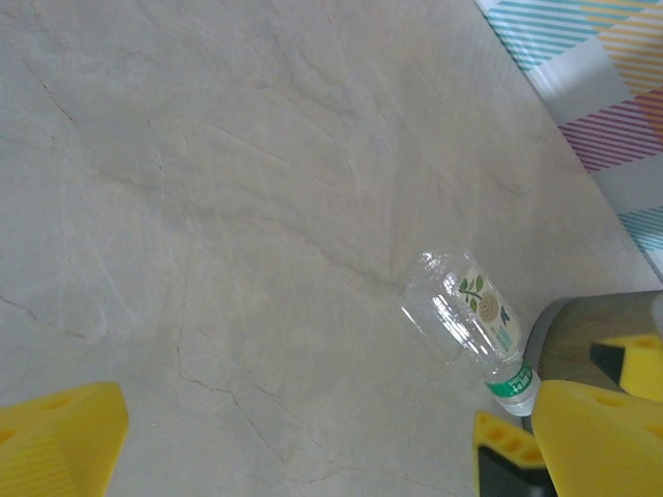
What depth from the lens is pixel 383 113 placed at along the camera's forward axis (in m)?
0.35

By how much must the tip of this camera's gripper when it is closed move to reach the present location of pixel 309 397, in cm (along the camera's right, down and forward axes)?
(-1.2, 6.7, 19.0)

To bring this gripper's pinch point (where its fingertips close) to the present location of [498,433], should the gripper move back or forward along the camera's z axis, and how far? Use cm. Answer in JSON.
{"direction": "forward", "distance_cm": 10.7}

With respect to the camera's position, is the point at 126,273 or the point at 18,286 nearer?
the point at 18,286

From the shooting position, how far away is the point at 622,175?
53.0 cm

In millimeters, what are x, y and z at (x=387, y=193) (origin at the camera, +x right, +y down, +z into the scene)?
(53, -48, 344)

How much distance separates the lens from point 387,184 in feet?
1.13

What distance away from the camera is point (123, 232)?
9.20 inches

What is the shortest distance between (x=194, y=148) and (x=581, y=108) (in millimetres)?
465

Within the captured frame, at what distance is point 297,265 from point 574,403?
22.4 centimetres

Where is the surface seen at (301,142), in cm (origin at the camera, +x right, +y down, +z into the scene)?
(-1.8, -8.1, 30.5)

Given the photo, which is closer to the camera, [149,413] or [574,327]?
[149,413]

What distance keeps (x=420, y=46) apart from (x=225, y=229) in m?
0.27

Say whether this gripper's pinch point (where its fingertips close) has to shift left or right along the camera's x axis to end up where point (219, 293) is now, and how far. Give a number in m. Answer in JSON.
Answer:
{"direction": "left", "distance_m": 0.069}

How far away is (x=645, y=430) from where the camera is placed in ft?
0.22

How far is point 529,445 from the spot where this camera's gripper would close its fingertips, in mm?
142

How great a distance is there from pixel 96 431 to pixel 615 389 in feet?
1.29

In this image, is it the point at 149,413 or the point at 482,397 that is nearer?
the point at 149,413

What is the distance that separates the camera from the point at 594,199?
53.4cm

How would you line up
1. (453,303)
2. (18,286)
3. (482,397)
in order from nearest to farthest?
(18,286), (453,303), (482,397)

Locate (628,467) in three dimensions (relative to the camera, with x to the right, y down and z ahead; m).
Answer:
(0.049, 0.035, 0.066)

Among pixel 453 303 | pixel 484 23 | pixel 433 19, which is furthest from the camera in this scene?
pixel 484 23

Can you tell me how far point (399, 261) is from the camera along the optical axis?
0.34 meters

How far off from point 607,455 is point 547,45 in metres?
0.50

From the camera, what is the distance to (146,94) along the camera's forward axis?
249 mm

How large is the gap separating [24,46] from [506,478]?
1.064 feet

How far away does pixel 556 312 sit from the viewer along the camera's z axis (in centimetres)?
42.7
